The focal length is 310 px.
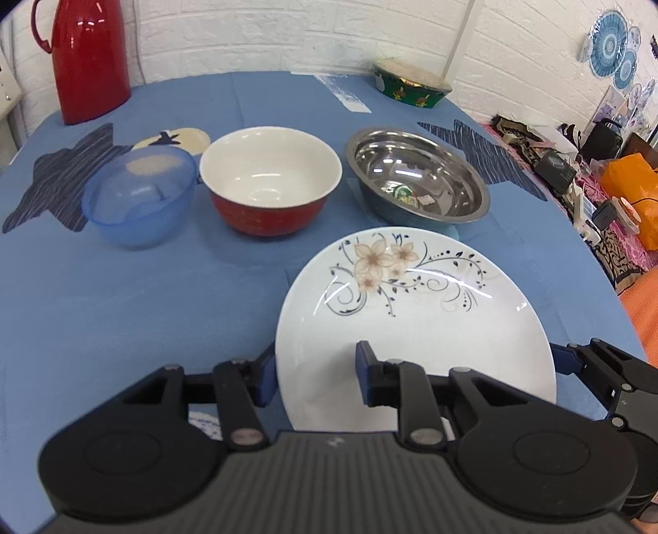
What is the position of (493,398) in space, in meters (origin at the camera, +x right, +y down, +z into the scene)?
(0.048, 0.039, 0.081)

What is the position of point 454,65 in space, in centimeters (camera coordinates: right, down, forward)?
(27.5, -50.2, 57.5)

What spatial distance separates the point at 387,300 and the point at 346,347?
4.5 cm

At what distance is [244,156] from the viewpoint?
24.3 centimetres

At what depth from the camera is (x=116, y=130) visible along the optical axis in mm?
305

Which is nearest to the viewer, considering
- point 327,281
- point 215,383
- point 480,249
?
point 215,383

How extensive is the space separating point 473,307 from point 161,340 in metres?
0.21

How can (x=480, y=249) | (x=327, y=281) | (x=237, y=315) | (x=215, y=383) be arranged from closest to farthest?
(x=215, y=383) < (x=327, y=281) < (x=237, y=315) < (x=480, y=249)

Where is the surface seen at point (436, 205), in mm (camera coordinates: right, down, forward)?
(99, -69, 296)

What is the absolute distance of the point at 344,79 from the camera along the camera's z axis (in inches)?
20.68

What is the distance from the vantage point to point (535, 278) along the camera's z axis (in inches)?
11.27

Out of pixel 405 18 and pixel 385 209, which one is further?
pixel 405 18

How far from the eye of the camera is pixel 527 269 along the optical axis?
29.1cm

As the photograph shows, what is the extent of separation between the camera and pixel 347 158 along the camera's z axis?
25.4 cm

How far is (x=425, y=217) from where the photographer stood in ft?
0.77

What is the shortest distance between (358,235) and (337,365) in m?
0.08

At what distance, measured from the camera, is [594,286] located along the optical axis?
1.017 ft

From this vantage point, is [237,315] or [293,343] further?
[237,315]

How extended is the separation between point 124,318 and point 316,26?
0.58m

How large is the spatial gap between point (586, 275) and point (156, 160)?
0.52 meters

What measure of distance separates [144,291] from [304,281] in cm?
12.7

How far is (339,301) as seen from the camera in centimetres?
17.5

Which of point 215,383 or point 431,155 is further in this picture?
point 431,155
